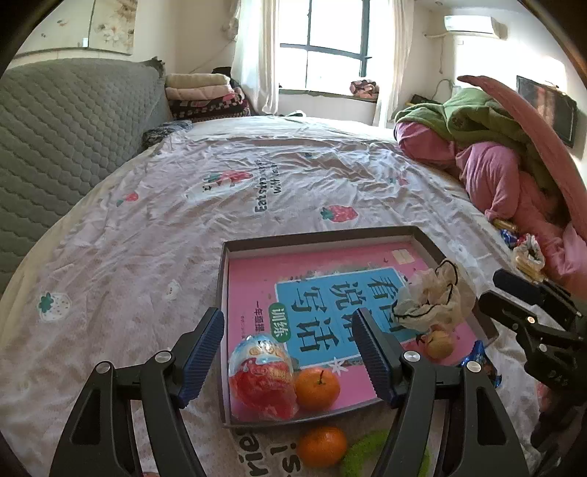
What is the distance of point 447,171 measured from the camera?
0.73 m

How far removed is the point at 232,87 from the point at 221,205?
1754mm

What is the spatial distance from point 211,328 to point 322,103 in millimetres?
2956

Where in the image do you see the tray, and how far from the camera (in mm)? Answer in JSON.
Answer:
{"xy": [323, 235], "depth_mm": 319}

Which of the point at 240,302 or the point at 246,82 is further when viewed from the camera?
the point at 246,82

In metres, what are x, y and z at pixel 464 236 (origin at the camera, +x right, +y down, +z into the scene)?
(0.378, -0.034, 0.385)

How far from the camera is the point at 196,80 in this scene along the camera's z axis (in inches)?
48.42

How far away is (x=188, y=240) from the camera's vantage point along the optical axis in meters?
0.33

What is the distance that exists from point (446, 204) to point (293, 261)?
446 millimetres

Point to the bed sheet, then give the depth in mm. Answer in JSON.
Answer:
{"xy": [147, 228], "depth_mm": 346}

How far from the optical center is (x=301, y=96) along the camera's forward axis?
2.27m

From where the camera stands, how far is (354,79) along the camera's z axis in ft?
7.13

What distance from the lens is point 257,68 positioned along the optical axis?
5.924 feet

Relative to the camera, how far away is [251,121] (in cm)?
122.4

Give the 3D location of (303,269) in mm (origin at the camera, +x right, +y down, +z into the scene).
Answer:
(18, 23, 299)

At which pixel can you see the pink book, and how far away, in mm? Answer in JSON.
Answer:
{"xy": [257, 279], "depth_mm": 285}

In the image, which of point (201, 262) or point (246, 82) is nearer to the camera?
point (201, 262)

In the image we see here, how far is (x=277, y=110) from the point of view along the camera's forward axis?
7.390 feet

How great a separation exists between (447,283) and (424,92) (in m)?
3.48

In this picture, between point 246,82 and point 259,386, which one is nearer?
point 259,386
